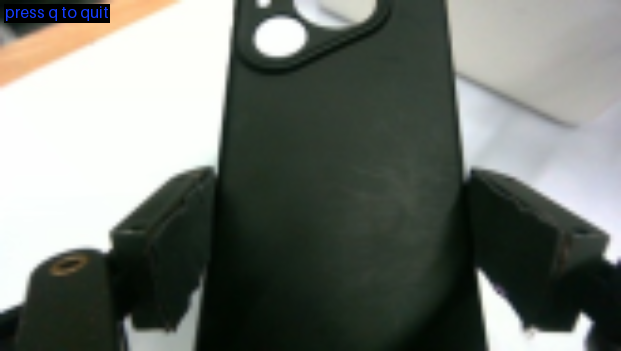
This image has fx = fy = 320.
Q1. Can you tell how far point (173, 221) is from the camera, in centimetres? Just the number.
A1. 6.8

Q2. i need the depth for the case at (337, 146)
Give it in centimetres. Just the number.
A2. 8.7

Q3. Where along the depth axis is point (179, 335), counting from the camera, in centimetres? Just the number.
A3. 16.6

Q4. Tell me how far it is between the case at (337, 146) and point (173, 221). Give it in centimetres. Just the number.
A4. 4.5

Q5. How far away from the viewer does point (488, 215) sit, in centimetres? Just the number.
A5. 8.0

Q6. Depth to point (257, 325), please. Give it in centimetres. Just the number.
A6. 7.5

